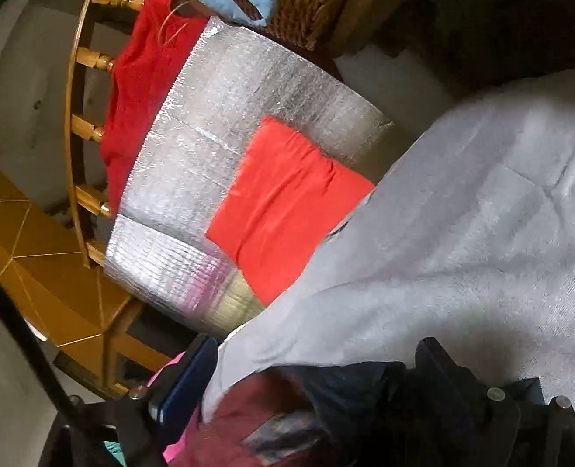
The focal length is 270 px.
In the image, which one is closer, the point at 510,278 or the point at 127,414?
the point at 127,414

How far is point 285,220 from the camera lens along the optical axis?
0.624m

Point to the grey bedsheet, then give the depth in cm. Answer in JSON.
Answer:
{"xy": [504, 224], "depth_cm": 16.5}

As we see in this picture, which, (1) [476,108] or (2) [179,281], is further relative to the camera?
(2) [179,281]

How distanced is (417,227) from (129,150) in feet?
2.760

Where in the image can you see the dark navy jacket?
(348, 394)

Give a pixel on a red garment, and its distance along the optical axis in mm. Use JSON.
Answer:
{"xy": [142, 84], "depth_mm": 660}

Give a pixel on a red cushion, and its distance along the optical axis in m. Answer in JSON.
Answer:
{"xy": [282, 206], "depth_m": 0.633}

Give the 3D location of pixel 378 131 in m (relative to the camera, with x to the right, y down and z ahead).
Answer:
(0.248, -0.292, 0.690)

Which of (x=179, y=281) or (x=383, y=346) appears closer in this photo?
(x=383, y=346)

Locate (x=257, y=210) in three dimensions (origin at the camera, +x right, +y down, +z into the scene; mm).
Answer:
(-77, -59, 683)

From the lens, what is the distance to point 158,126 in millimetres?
705

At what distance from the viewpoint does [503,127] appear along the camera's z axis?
211 millimetres

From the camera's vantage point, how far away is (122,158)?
0.744m

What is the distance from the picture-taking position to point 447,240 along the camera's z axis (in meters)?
0.222

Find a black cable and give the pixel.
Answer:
[11, 316]

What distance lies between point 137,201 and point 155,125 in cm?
25.5

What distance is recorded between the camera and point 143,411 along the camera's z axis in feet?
0.201

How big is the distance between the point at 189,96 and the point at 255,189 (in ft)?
1.144

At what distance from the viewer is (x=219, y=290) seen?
3.053ft

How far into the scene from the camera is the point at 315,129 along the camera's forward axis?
0.701 metres

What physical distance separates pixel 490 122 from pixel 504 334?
259 millimetres

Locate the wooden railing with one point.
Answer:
(76, 98)
